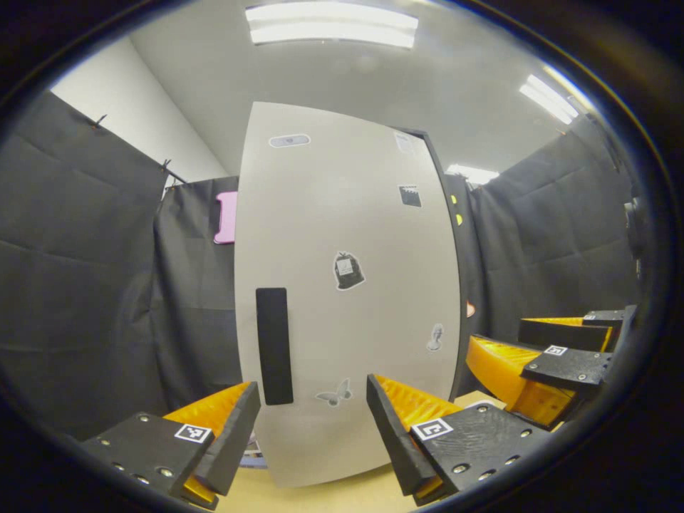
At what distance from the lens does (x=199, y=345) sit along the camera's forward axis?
810 mm

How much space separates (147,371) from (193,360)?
0.844 ft

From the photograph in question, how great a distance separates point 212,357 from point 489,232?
5.126ft

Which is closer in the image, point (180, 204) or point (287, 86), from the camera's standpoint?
point (180, 204)

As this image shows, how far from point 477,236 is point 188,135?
2824 mm

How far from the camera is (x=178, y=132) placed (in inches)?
60.45

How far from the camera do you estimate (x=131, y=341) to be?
59.6 centimetres

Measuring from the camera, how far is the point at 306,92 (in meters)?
1.589

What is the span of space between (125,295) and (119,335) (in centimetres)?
21.6

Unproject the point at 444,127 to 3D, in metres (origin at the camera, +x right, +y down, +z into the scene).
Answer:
(1.227, -1.596, 1.978)

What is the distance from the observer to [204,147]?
2.156 m

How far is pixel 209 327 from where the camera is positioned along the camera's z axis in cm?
85.4

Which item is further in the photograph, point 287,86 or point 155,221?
point 287,86

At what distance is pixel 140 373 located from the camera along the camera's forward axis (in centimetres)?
56.6

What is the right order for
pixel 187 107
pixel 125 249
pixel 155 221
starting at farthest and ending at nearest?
pixel 187 107 > pixel 155 221 > pixel 125 249

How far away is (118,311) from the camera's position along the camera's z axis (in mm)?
578

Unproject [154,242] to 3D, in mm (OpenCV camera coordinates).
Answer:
(-984, -89, 911)

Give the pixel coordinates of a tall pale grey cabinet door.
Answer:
(348, 300)
